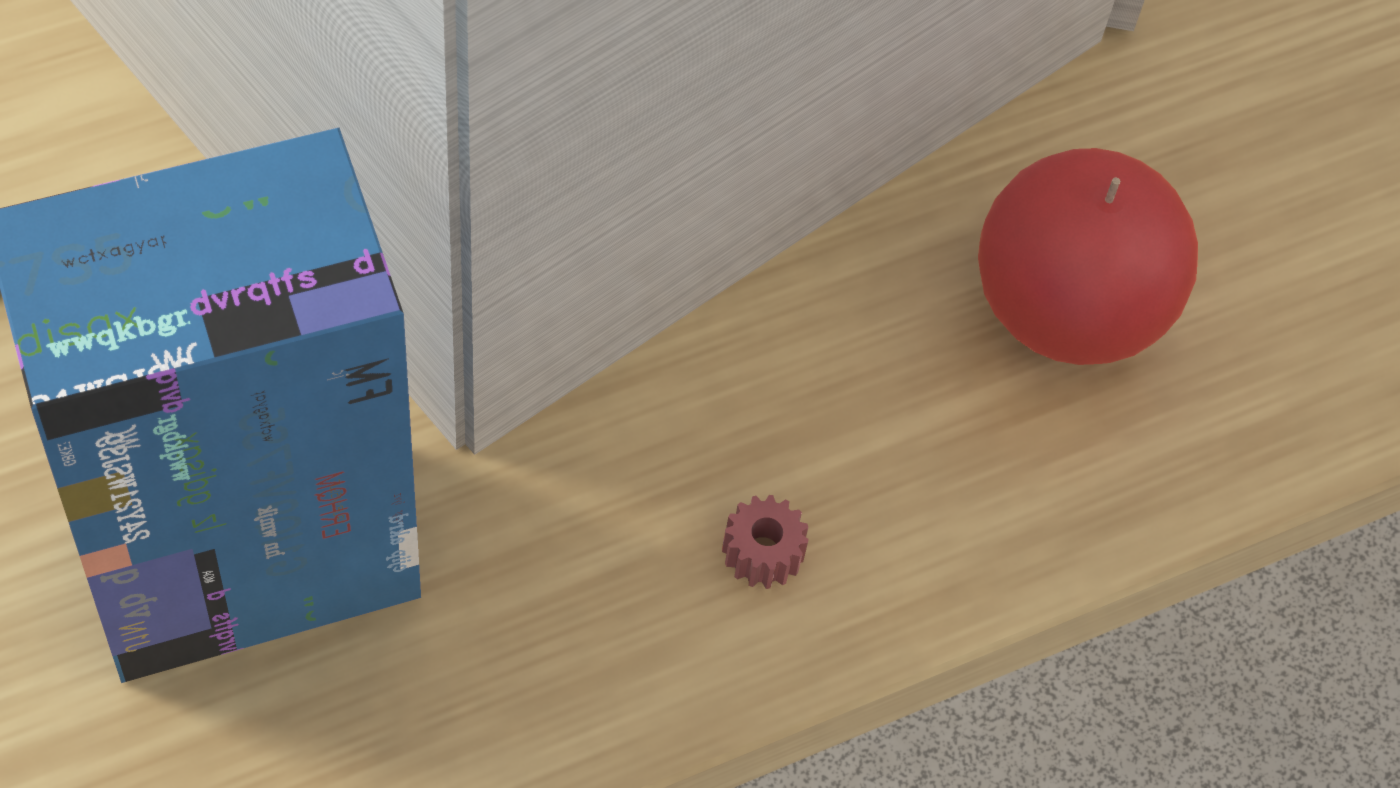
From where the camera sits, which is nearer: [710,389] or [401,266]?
[401,266]

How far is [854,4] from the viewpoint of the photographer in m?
0.72

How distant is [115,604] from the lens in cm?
67.8

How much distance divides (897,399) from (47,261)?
29.4 centimetres

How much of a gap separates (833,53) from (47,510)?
0.28 m

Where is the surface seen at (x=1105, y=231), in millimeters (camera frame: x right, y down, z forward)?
(124, -50, 752)

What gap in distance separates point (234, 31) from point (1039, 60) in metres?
0.28

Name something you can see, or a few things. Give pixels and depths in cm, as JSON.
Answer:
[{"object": "box", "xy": [219, 397], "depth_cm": 60.6}]

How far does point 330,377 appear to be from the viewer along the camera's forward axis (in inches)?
24.24

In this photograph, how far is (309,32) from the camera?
667mm

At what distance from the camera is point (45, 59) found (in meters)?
0.83

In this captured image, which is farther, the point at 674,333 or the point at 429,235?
the point at 674,333

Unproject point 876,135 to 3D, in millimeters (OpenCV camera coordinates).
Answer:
(57, -84, 797)

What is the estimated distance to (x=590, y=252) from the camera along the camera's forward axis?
71.9 cm

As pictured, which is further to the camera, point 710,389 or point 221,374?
point 710,389

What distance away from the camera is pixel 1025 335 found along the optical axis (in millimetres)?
774

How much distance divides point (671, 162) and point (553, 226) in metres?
0.04

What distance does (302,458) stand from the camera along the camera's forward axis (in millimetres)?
645
